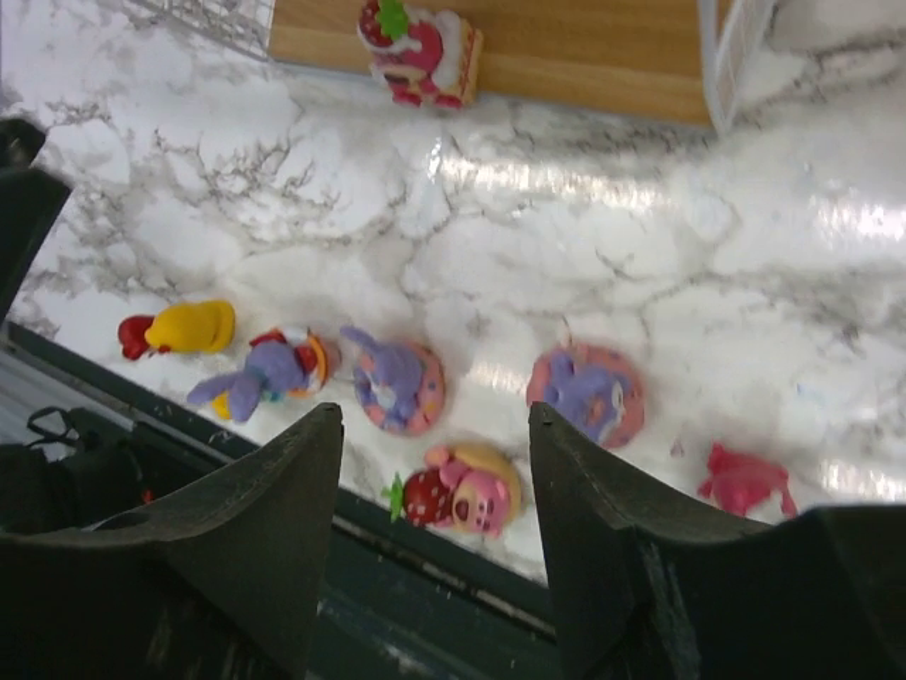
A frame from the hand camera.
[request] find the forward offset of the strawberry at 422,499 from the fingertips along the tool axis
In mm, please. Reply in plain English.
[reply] Along where the gripper points, the separation between its tips and the strawberry at 422,499 is 50 mm.
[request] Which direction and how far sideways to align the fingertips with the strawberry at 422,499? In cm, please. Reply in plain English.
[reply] To line the gripper up with the strawberry at 422,499, it needs to move 1.2 cm left.
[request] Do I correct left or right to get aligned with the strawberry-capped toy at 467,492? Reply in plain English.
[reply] For alignment with the strawberry-capped toy at 467,492, the direction of travel is right.
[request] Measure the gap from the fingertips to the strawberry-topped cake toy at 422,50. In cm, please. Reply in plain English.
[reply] The gap from the gripper tips to the strawberry-topped cake toy at 422,50 is around 20.7 cm.
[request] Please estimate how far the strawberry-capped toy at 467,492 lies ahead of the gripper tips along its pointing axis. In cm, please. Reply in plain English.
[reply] Along the gripper's pointing direction, the strawberry-capped toy at 467,492 lies ahead of the fingertips by 5.5 cm.
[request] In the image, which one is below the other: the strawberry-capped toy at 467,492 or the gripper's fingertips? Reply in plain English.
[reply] The strawberry-capped toy at 467,492 appears below the gripper's fingertips in the image.
